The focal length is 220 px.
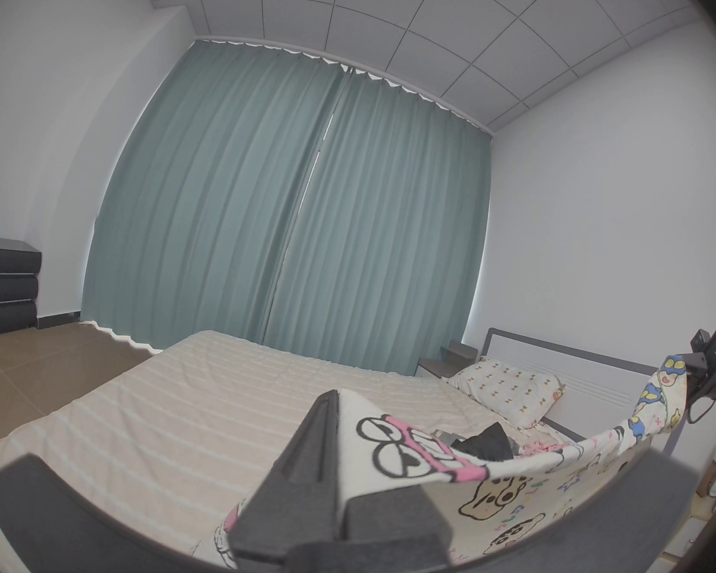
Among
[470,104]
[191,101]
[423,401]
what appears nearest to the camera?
[423,401]

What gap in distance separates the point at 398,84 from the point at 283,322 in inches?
95.51

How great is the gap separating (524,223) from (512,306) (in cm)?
67.6

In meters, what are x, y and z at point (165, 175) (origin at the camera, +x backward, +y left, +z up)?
(-1.210, 1.444, 0.836)

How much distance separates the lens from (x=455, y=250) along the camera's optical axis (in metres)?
1.90

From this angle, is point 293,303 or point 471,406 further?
point 293,303

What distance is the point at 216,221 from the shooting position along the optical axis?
53.13 inches

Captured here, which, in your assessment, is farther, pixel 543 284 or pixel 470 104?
pixel 470 104

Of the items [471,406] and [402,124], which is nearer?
[471,406]

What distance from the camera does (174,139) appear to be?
3.933 ft

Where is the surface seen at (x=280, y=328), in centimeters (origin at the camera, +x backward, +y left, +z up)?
(-150.2, 54.2, -29.6)

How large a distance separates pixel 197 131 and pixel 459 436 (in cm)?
248.0

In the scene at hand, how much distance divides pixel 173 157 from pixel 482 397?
2705mm

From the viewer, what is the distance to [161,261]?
1.25 meters

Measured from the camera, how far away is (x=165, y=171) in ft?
3.96

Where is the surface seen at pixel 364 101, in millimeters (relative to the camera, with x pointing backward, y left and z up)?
(-1613, -89, 1626)

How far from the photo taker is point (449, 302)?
6.322 feet

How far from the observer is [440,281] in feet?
6.18

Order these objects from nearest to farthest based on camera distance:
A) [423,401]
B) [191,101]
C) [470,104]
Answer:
[423,401], [191,101], [470,104]

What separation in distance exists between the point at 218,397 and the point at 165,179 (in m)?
1.65

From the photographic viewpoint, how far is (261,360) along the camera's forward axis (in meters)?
1.03

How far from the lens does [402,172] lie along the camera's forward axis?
1.72 metres

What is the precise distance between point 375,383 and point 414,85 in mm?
2581
